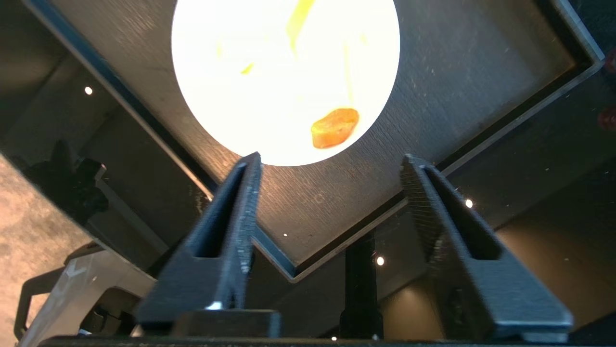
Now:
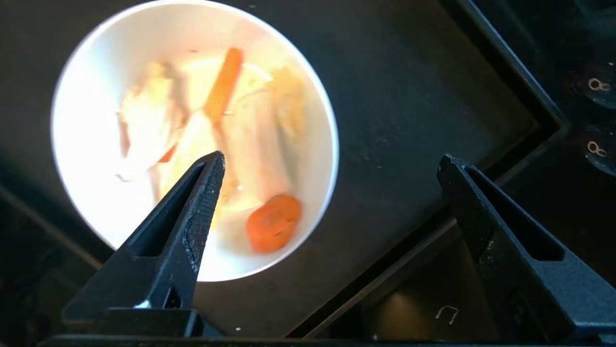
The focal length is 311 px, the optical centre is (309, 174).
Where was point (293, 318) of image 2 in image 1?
[335, 229]
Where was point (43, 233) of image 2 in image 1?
[132, 138]
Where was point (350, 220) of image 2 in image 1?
[394, 141]
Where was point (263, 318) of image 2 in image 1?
[309, 226]
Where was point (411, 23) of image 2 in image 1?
out of view
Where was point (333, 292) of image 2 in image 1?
[372, 207]
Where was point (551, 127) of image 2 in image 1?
[585, 65]
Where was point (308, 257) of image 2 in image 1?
[354, 172]
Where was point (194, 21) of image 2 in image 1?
out of view
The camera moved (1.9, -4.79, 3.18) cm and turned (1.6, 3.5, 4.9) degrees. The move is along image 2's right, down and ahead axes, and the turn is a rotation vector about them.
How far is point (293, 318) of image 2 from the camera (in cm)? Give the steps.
Match in image 1: (335, 229)
Lens distortion: small
Corrected for the turn = (335, 229) rotated by (-1.6, -3.5, -4.9) degrees = (321, 236)
Shift in y = 236 - 318 = -82 px
Pixels from centre = 236 - 174 = 62 px
Depth = (focal length * move down - pixels from centre * move ahead) / shift = (311 * (-4.79) - 62 * 3.18) / (-82) = (-1489.69 - 197.16) / (-82) = -1686.85 / (-82) = 20.6 cm
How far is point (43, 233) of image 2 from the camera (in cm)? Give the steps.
Match in image 1: (132, 138)
Lens distortion: small
Corrected for the turn = (132, 138) rotated by (-1.6, -3.5, -4.9) degrees = (104, 162)
Shift in y = 162 - 233 = -71 px
Pixels from centre = 162 - 174 = -12 px
Depth = (focal length * move down - pixels from centre * move ahead) / shift = (311 * (-4.79) - (-12) * 3.18) / (-71) = (-1489.69 - (-38.16)) / (-71) = -1451.53 / (-71) = 20.4 cm
